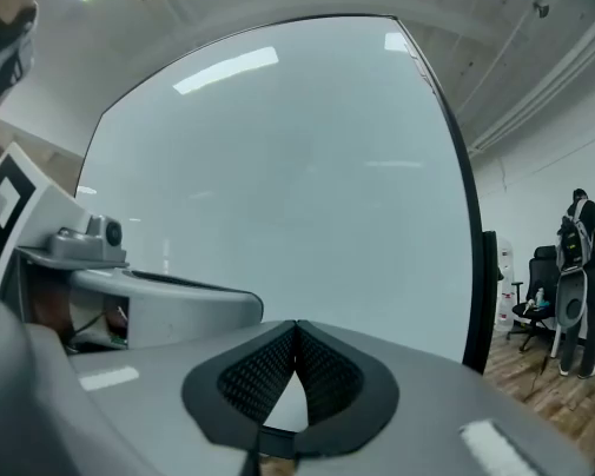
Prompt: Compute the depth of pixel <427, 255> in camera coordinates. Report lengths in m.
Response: 0.204 metres

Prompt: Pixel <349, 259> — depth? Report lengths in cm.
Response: 22.5 centimetres

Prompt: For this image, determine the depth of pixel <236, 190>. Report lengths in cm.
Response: 26.8 centimetres

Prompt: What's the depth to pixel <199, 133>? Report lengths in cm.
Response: 30.0 centimetres

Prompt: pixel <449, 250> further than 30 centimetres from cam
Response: no

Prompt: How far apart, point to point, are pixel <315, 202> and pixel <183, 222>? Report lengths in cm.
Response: 23.3 centimetres

